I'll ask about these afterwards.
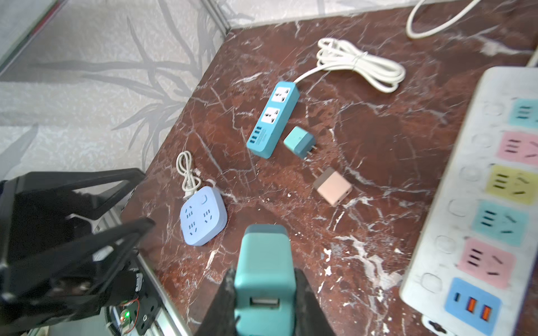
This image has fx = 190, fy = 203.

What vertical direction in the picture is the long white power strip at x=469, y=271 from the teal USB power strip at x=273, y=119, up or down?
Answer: down
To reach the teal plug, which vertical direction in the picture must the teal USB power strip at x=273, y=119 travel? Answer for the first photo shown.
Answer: down
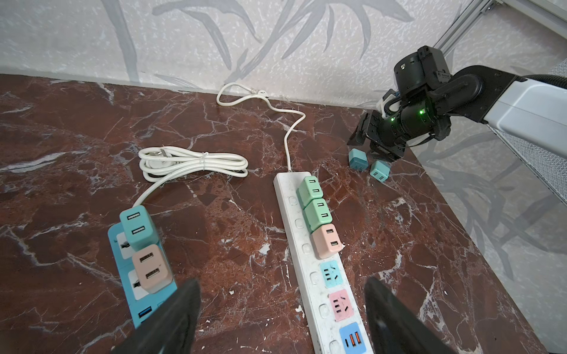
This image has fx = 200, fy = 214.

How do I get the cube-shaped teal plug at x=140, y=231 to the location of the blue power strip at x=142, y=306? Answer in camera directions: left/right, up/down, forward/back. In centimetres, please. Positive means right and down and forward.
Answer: (0.1, 8.2, 0.2)
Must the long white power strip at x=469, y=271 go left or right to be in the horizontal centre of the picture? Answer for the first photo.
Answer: left
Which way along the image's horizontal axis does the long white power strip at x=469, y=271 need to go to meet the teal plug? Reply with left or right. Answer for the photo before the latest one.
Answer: left
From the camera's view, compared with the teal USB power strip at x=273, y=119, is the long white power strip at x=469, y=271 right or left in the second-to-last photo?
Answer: right
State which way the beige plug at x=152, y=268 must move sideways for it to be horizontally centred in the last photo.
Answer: right
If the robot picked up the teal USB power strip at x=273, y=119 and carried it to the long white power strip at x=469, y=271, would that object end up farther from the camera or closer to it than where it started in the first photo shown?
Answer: closer
